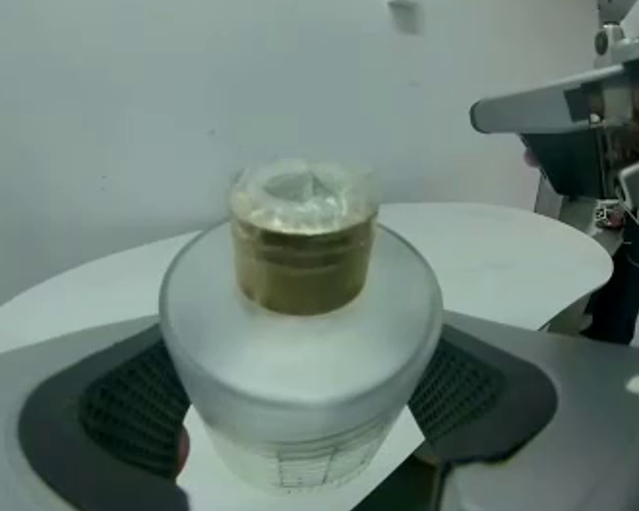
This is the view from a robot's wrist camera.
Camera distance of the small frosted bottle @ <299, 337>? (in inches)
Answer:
The small frosted bottle @ <299, 337> has a depth from the camera of 2.5 in.
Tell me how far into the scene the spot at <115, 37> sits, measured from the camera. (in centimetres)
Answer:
From where the picture was taken, the spot at <115, 37> is about 38.8 cm away.
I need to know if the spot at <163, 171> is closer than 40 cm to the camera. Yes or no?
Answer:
no
